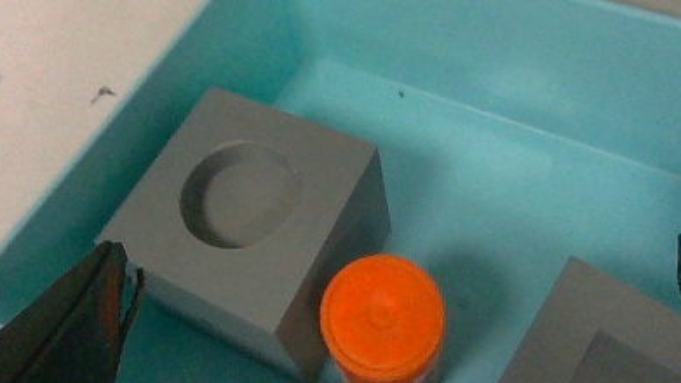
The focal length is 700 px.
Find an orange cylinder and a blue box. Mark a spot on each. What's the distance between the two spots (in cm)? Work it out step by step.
Orange cylinder: at (382, 319), depth ≈ 25.4 cm
Blue box: at (549, 126), depth ≈ 38.2 cm
Difference across the image ≈ 12.2 cm
Depth difference = 38.2 - 25.4 = 12.8 cm
Total distance = √(difference across the image² + depth difference²) = √(12.2² + 12.8²) = 17.7 cm
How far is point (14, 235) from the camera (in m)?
0.269
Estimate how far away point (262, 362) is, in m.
0.317
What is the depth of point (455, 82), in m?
0.395
